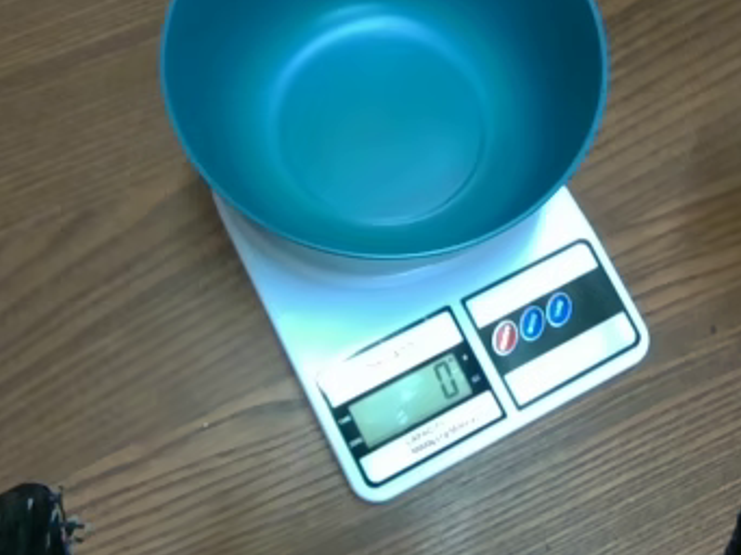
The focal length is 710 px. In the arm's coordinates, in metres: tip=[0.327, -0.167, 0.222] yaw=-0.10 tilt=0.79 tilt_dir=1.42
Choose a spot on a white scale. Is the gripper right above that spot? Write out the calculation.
White scale: pixel (443, 347)
Where the gripper would land: (377, 518)
Offset right in the image ≈ 0.028 m
Offset up in the image ≈ 0.073 m
Image right, in the arm's axes = (cos(yaw), sin(yaw)) = (cos(-0.10), sin(-0.10)) = (0.995, -0.100)
Image up, in the arm's axes = (-sin(yaw), cos(yaw)) = (0.100, 0.995)
Move = offset right * image right + offset up * image up = 0.028 * (0.995, -0.100) + 0.073 * (0.100, 0.995) = (0.035, 0.070) m
New position = tip + move = (0.327, -0.167) + (0.035, 0.070) = (0.362, -0.097) m
Length of the move = sqrt(0.035^2 + 0.070^2) = 0.078 m
Lined up (within 0.02 m)? 0.078 >= 0.02, so no
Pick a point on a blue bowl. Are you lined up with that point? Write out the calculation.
Blue bowl: pixel (386, 61)
Where the gripper would land: (377, 518)
Offset right in the image ≈ -0.001 m
Offset up in the image ≈ 0.205 m
Image right, in the arm's axes = (cos(yaw), sin(yaw)) = (cos(-0.10), sin(-0.10)) = (0.995, -0.100)
Image up, in the arm's axes = (-sin(yaw), cos(yaw)) = (0.100, 0.995)
Move = offset right * image right + offset up * image up = -0.001 * (0.995, -0.100) + 0.205 * (0.100, 0.995) = (0.020, 0.204) m
New position = tip + move = (0.327, -0.167) + (0.020, 0.204) = (0.347, 0.037) m
Length of the move = sqrt(0.020^2 + 0.204^2) = 0.205 m
Lined up (within 0.02 m)? 0.205 >= 0.02, so no
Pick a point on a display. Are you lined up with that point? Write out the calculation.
Display: pixel (430, 391)
Where the gripper would land: (377, 518)
Offset right in the image ≈ 0.022 m
Offset up in the image ≈ 0.053 m
Image right, in the arm's axes = (cos(yaw), sin(yaw)) = (cos(-0.10), sin(-0.10)) = (0.995, -0.100)
Image up, in the arm's axes = (-sin(yaw), cos(yaw)) = (0.100, 0.995)
Move = offset right * image right + offset up * image up = 0.022 * (0.995, -0.100) + 0.053 * (0.100, 0.995) = (0.027, 0.051) m
New position = tip + move = (0.327, -0.167) + (0.027, 0.051) = (0.354, -0.116) m
Length of the move = sqrt(0.027^2 + 0.051^2) = 0.058 m
Lined up (within 0.02 m)? 0.058 >= 0.02, so no
